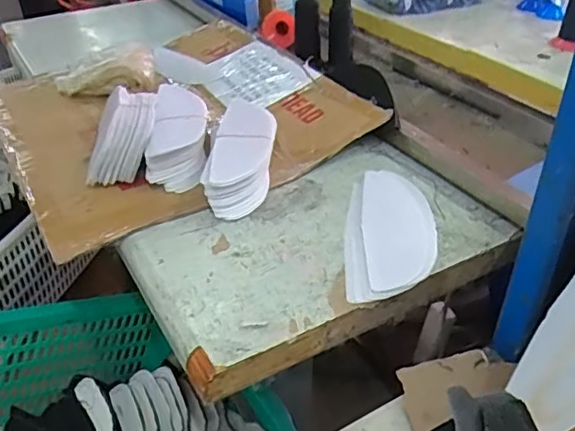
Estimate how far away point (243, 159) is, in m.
0.75
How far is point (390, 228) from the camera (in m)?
0.65
